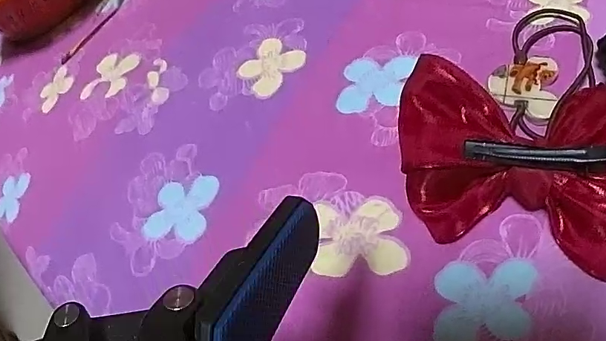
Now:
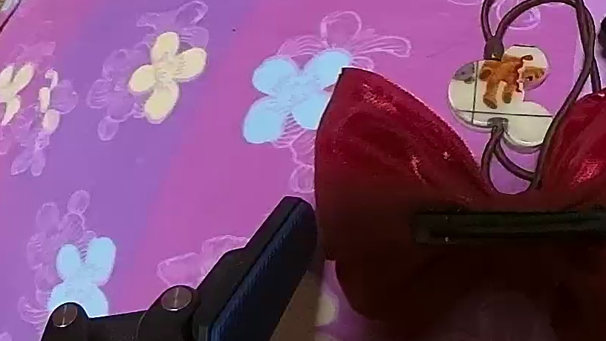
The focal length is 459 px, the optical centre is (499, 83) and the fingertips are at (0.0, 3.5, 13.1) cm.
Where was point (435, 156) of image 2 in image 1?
[480, 110]
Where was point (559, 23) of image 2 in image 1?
[568, 44]
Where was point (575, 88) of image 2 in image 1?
[575, 82]
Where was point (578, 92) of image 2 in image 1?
[577, 85]
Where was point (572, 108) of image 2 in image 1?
[573, 95]
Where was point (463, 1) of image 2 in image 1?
[500, 28]
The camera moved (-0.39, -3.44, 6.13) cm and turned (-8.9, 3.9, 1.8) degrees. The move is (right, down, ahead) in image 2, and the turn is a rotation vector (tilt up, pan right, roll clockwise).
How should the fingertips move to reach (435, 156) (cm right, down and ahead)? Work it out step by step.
In image 1: (480, 110)
Lens distortion: small
Corrected for the turn = (480, 110) rotated by (8.9, -3.9, -1.8) degrees = (448, 40)
Parallax in y = 40 - 156 = -116 px
Pixels from centre = 40 - 83 = -43 px
Depth = (focal length × move down - pixels from centre × move ahead) / parallax = (459 × (-3.44) - (-43) × 6.13) / (-116) = (-1578.96 - (-263.59)) / (-116) = -1315.37 / (-116) = 11.3 cm
Right of the camera = (x - centre x) × depth / focal length = (435 - 499) × 11.3 / 459 = -1.6 cm
Down from the camera = (y - centre y) × depth / focal length = (156 - 83) × 11.3 / 459 = 1.8 cm
Offset = (right, down, depth) - fingertips = (-1.6, 1.8, 11.3) - (0.0, 3.5, 13.1) = (-1.6, -1.7, -1.8) cm
Between the fingers? no
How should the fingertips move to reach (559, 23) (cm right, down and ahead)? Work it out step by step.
In image 1: (568, 44)
Lens distortion: small
Corrected for the turn = (568, 44) rotated by (8.9, -3.9, -1.8) degrees = (535, -31)
Parallax in y = -31 - 23 = -54 px
Pixels from centre = -31 - 83 = -114 px
Depth = (focal length × move down - pixels from centre × move ahead) / parallax = (459 × (-3.44) - (-114) × 6.13) / (-54) = (-1578.96 - (-698.82)) / (-54) = -880.14 / (-54) = 16.3 cm
Right of the camera = (x - centre x) × depth / focal length = (559 - 499) × 16.3 / 459 = 2.1 cm
Down from the camera = (y - centre y) × depth / focal length = (23 - 83) × 16.3 / 459 = -2.1 cm
Offset = (right, down, depth) - fingertips = (2.1, -2.1, 16.3) - (0.0, 3.5, 13.1) = (2.1, -5.6, 3.2) cm
Between the fingers? no
